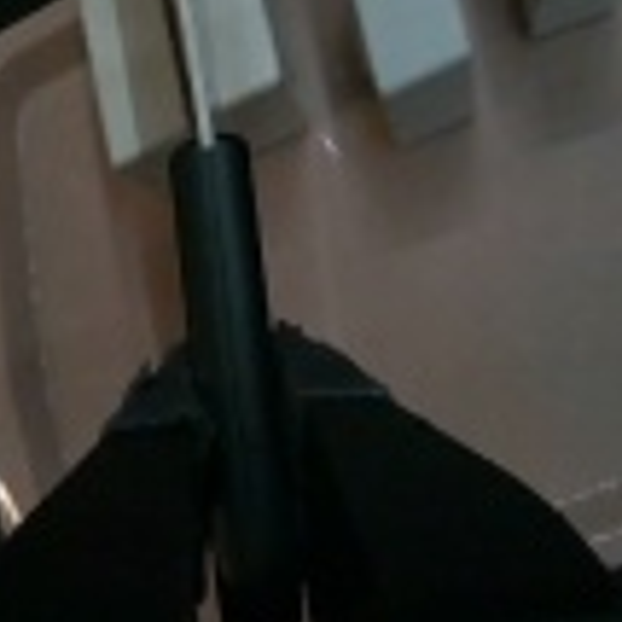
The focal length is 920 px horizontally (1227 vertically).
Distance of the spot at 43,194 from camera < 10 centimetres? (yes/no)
No.

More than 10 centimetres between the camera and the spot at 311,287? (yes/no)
Yes.

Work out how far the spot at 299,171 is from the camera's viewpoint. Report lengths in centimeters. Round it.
Approx. 23 centimetres.

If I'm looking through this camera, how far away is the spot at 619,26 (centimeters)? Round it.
Approx. 23 centimetres.

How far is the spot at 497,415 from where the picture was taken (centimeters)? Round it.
Approx. 22 centimetres.

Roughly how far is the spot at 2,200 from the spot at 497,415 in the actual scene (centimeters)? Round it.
Approx. 14 centimetres.

